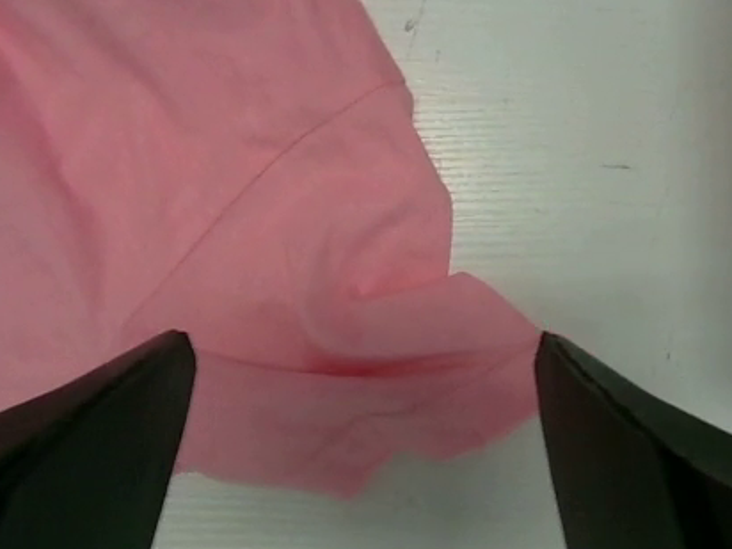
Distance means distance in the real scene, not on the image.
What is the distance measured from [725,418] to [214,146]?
0.743 ft

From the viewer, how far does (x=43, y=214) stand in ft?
0.868

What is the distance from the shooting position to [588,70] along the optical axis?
0.264 metres

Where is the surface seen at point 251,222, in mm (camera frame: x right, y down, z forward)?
(-43, -19, 265)

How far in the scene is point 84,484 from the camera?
101 millimetres

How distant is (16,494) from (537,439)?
219mm

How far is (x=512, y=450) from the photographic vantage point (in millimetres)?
270

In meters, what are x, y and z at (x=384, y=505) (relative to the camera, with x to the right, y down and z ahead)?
(0.007, 0.090, 0.270)

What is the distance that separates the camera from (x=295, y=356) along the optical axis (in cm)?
26.6

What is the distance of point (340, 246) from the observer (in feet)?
0.872

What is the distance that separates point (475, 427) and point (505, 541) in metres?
0.047

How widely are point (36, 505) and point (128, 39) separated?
215 mm

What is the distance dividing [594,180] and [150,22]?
0.179 metres

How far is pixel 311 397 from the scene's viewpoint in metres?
0.267

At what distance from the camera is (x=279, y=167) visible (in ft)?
0.868

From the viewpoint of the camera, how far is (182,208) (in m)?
0.265

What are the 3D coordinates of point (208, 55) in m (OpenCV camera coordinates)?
(-0.059, -0.082, 0.263)

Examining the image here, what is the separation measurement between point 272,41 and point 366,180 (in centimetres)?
6.3
